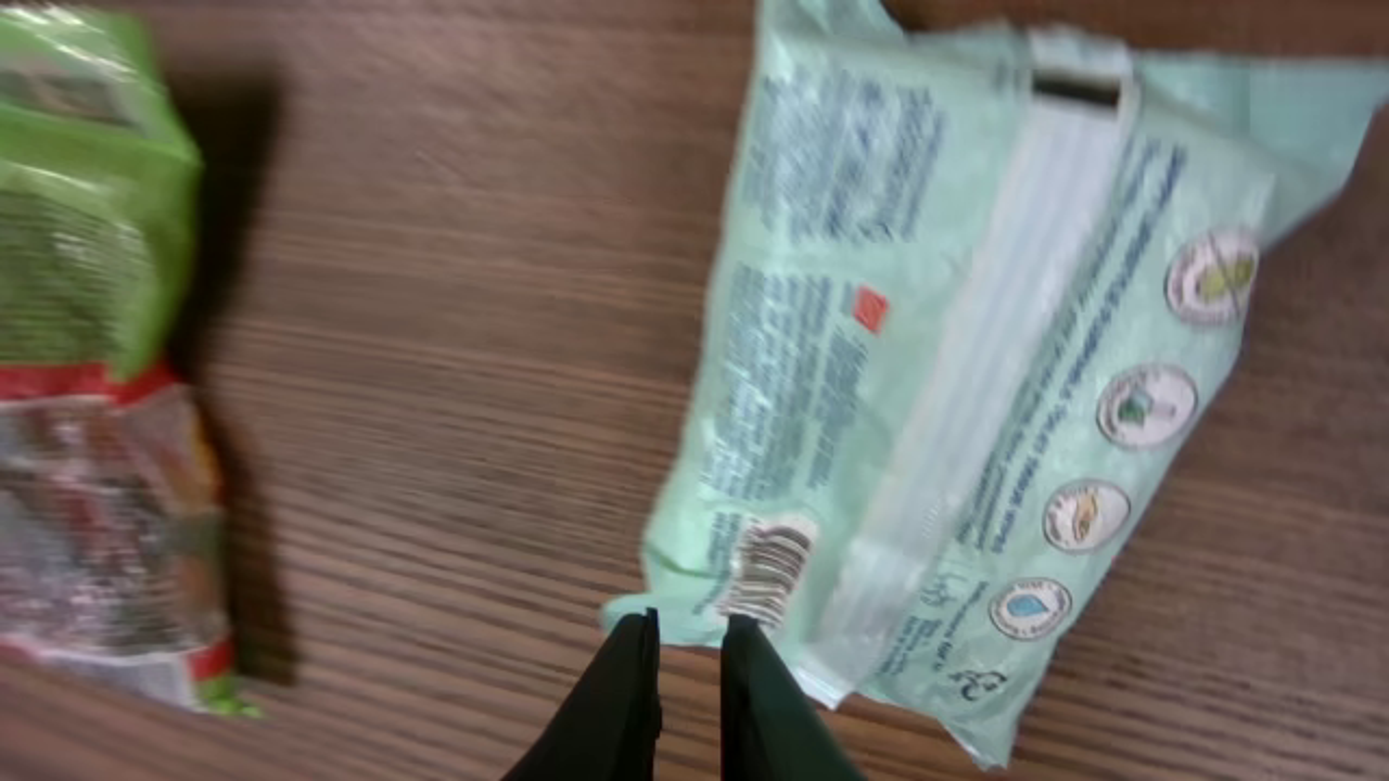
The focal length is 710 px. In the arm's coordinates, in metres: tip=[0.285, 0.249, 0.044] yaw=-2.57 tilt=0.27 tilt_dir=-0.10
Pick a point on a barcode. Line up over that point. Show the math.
Barcode: pixel (778, 541)
Going straight down, the gripper lands at: (726, 541)
Error right in the image ≈ 0.009 m
Error up in the image ≈ 0.000 m
Image right, in the arm's axes = (cos(yaw), sin(yaw)) = (cos(-2.57), sin(-2.57)) = (-0.841, -0.541)
Image up, in the arm's axes = (-sin(yaw), cos(yaw)) = (0.541, -0.841)
Move = error right × image right + error up × image up = 0.009 × (-0.841, -0.541) + 0.000 × (0.541, -0.841) = (-0.008, -0.005) m
Target = tip + move = (0.285, 0.249) + (-0.008, -0.005) = (0.277, 0.244) m
Length of the move = √((-0.008)² + (-0.005)²) = 0.009 m
Lined up before moving (within 0.02 m)? 0.009 < 0.02, so yes
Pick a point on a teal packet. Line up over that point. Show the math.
Teal packet: pixel (1014, 194)
Going straight down, the gripper lands at: (726, 541)
Error right in the image ≈ 0.038 m
Error up in the image ≈ 0.059 m
Image right, in the arm's axes = (cos(yaw), sin(yaw)) = (cos(-2.57), sin(-2.57)) = (-0.841, -0.541)
Image up, in the arm's axes = (-sin(yaw), cos(yaw)) = (0.541, -0.841)
Move = error right × image right + error up × image up = 0.038 × (-0.841, -0.541) + 0.059 × (0.541, -0.841) = (0.000, -0.070) m
Target = tip + move = (0.285, 0.249) + (0.000, -0.070) = (0.285, 0.179) m
Length of the move = √(0.000² + (-0.070)²) = 0.070 m
Lined up before moving (within 0.02 m)? 0.070 ≥ 0.02, so no
